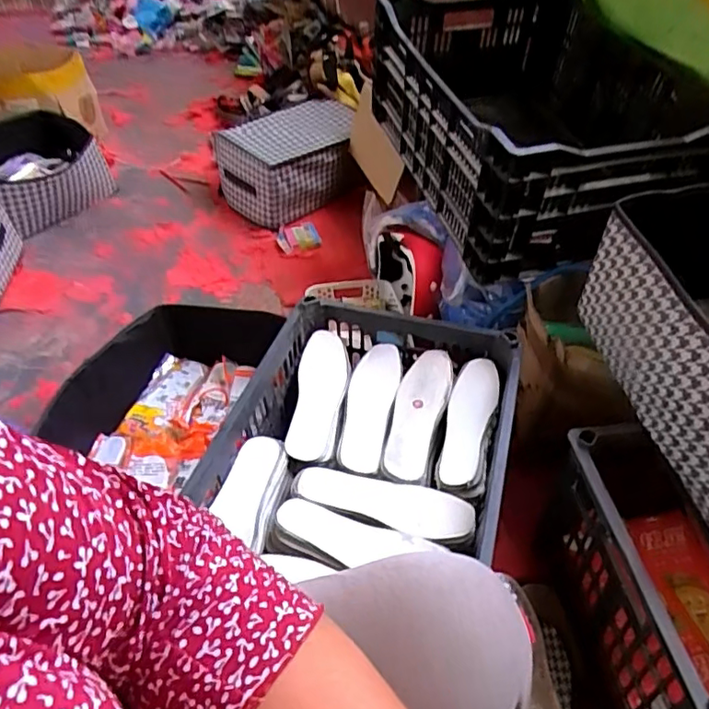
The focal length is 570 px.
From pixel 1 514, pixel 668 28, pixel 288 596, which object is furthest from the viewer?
pixel 668 28

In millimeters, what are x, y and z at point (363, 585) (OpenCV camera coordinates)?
(6, 151, 371)

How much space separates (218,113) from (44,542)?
99.10 inches

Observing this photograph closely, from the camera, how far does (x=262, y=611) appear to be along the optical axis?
0.305m

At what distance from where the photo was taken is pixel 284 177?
154.0 centimetres

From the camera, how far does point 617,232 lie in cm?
69.6

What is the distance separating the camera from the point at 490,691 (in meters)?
0.341

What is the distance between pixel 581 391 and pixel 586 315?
109 mm

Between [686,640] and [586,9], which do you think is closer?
[686,640]

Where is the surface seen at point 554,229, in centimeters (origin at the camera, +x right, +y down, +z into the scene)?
(30.4, -18.8, 87.2)

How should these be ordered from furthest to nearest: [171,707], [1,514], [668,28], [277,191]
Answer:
[277,191] > [668,28] > [171,707] > [1,514]

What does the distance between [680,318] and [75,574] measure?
0.593 meters

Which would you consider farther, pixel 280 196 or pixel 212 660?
pixel 280 196

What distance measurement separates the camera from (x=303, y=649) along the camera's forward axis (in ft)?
0.965

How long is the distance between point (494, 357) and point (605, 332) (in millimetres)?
167

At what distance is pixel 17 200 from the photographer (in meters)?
1.662

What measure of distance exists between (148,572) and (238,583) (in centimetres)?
5.2

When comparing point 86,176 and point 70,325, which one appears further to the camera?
point 86,176

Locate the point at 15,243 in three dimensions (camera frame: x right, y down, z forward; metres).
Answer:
(-0.924, -0.301, 1.592)

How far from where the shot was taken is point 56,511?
24.1 centimetres

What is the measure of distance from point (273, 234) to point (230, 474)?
98.9cm

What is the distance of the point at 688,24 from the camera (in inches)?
38.26

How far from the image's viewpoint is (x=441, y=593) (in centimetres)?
34.2
